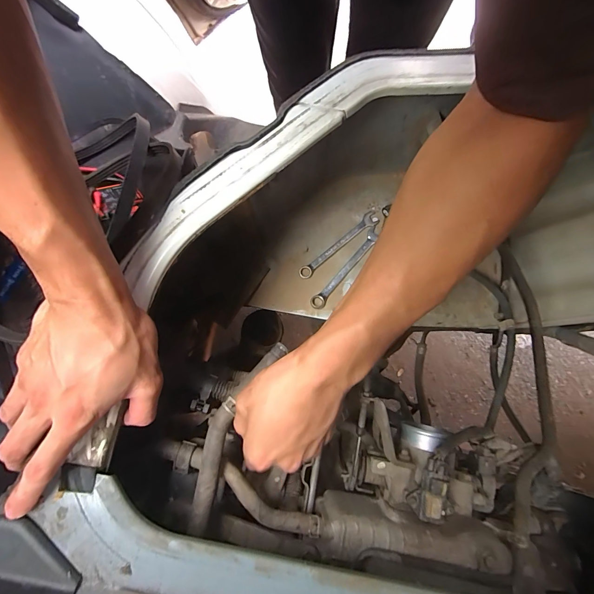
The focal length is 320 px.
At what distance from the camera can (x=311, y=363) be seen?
0.24 metres

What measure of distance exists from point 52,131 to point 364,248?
1.418ft

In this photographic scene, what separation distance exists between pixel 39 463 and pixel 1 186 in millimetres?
190

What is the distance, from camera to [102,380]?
0.24m

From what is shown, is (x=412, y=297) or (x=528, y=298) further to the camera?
(x=528, y=298)

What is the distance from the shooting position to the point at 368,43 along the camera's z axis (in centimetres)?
50.2

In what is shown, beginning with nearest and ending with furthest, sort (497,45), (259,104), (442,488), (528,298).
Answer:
(497,45) < (442,488) < (528,298) < (259,104)

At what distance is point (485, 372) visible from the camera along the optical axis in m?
1.01

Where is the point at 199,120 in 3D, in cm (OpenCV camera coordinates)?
(-19.0, -34.3, 62.5)

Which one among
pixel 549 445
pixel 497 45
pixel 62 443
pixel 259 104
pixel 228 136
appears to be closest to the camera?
pixel 497 45

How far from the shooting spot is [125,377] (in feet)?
0.81

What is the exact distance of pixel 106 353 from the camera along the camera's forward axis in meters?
0.24

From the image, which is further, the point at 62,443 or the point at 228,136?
the point at 228,136

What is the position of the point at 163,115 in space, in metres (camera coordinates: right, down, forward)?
(-0.233, -0.316, 0.562)

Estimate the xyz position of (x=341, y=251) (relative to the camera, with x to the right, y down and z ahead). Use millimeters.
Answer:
(76, -77, 543)

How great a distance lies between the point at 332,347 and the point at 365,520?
7.78 inches

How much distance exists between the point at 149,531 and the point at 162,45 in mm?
1028

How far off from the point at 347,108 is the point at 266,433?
1.057ft

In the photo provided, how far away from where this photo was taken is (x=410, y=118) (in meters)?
0.45

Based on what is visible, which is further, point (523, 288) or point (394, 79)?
point (523, 288)

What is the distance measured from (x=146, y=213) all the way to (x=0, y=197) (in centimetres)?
11.0

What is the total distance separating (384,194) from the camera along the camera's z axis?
0.57 meters

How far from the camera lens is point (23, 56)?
177mm
